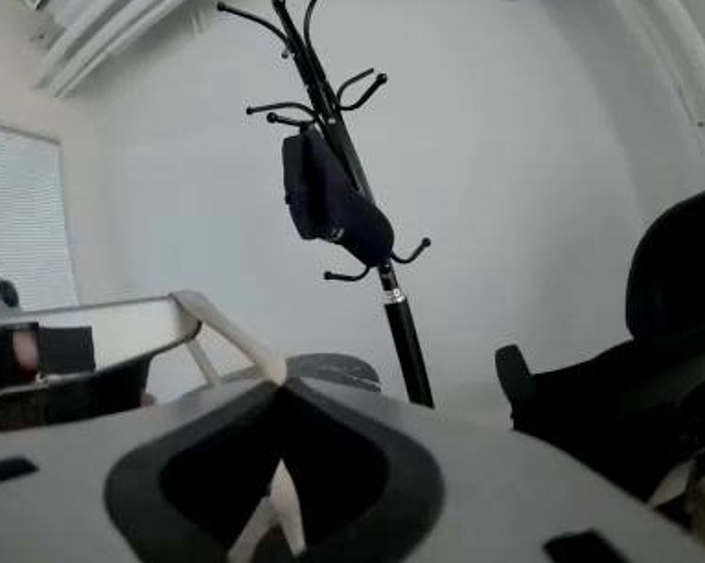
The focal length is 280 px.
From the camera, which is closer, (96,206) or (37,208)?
(37,208)

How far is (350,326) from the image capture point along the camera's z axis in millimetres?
1207

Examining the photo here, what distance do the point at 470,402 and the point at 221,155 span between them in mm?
1626

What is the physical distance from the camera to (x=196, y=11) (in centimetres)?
105.6

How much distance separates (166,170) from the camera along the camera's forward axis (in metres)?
1.23

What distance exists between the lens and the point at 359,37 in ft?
3.30

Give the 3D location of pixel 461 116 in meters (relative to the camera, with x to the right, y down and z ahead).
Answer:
(0.477, -0.648, 1.033)

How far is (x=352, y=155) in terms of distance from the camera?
51.4cm

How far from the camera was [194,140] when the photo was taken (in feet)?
3.88

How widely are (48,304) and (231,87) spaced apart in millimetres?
1599

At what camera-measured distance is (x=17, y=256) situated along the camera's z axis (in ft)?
2.64

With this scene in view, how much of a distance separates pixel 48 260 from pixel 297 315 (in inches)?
58.10

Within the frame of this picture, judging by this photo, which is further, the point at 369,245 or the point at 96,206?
the point at 96,206

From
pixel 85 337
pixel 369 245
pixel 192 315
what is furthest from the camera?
pixel 369 245

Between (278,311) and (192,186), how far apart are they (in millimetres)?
800

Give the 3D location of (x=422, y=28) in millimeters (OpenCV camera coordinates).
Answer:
(389, -1101, 977)

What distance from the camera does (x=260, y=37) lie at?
3.482 feet

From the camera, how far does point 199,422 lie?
0.218 ft

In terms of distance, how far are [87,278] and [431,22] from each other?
2.32 metres

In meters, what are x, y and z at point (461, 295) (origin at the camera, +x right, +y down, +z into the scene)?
(0.435, 0.060, 1.138)

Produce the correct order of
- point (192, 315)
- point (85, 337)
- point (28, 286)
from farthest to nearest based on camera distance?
1. point (28, 286)
2. point (192, 315)
3. point (85, 337)

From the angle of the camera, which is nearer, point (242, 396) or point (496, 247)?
point (242, 396)

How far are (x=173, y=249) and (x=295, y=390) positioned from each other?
1.51m
